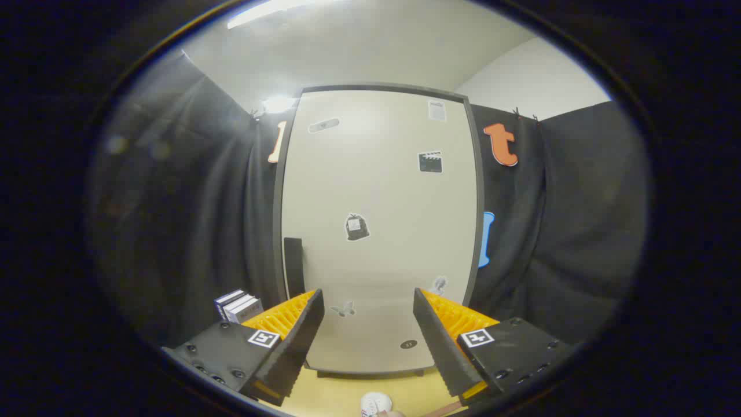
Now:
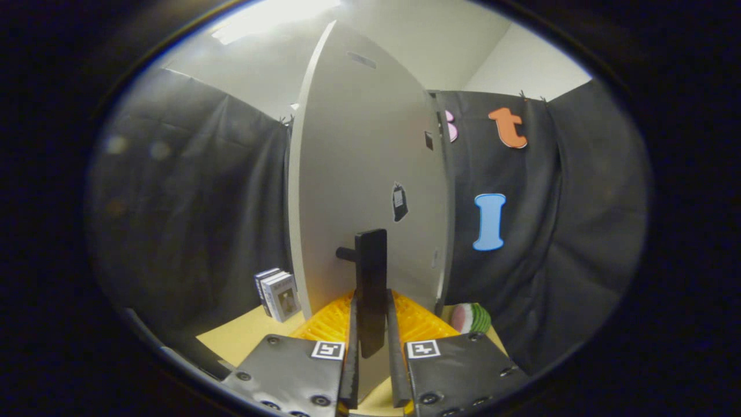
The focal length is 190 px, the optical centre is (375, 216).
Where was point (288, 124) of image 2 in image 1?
[259, 119]
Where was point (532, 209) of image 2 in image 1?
[516, 227]
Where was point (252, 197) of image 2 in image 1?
[212, 201]
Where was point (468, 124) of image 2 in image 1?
hidden
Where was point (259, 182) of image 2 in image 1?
[221, 184]
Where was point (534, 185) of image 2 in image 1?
[520, 203]
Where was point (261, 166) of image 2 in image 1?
[224, 165]
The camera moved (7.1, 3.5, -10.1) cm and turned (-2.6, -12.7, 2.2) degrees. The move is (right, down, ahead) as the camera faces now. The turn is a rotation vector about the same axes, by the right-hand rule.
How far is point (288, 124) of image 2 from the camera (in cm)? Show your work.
Same point in image 1: (259, 119)
Lens distortion: too large to triangulate
Depth by eye ≈ 107.3 cm
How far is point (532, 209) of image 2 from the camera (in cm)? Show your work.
Same point in image 1: (516, 227)
Lens distortion: too large to triangulate
Depth by eye ≈ 62.6 cm
